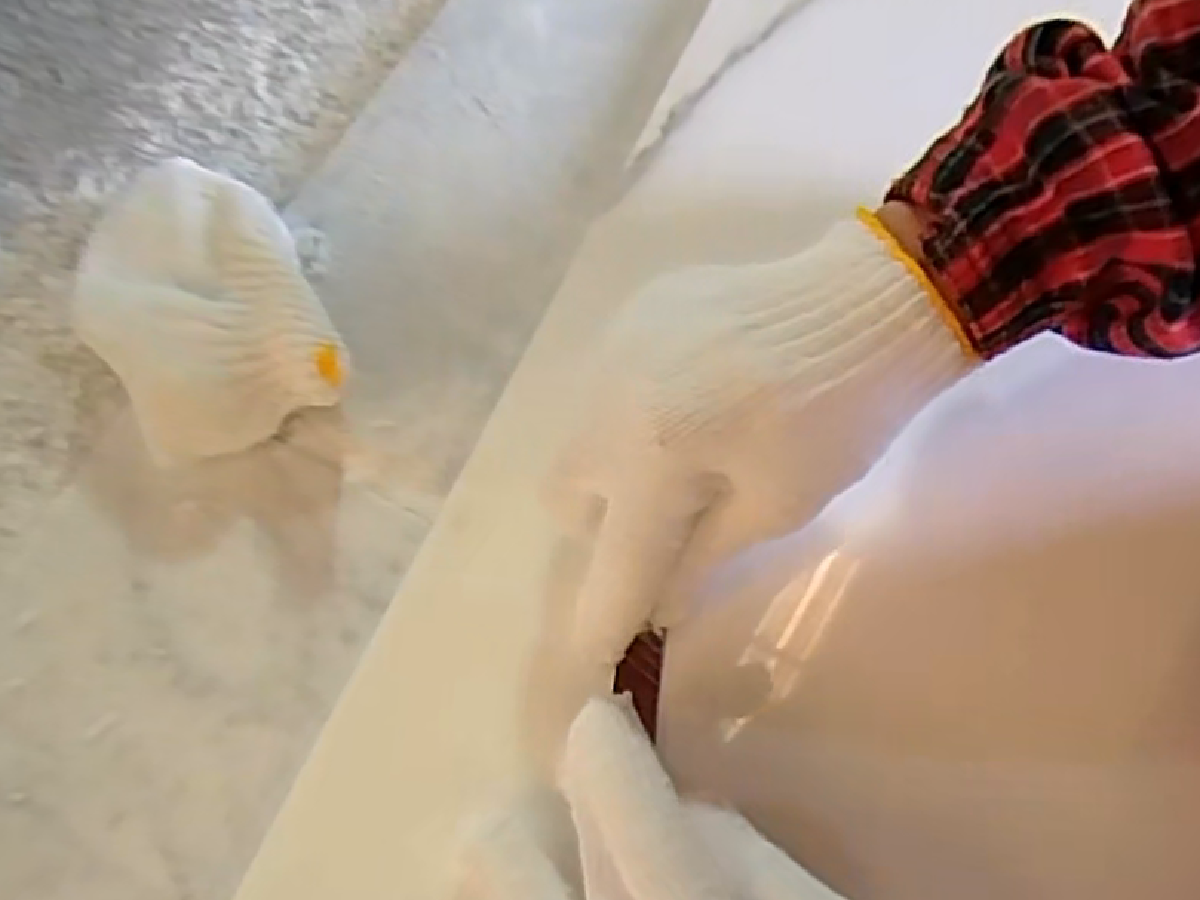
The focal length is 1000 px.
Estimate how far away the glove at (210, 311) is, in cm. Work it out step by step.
Edges: (127, 182), (272, 440)
Real span ~ 10.4 cm
Span in pixels = sqrt((272 - 127)**2 + (440 - 182)**2) = 296 px
Distance = focal length * real span / span in pixels = 1000 * 10.4 / 296 = 35.1 cm
